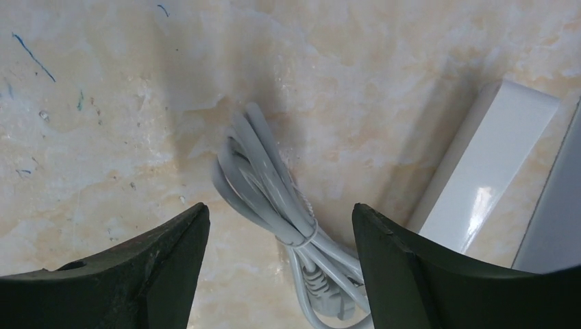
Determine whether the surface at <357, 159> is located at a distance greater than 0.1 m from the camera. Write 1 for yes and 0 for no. 1
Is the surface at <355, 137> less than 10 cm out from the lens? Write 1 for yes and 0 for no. 0
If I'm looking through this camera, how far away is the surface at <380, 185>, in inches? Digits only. 8.9
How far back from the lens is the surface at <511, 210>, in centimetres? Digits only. 27.5
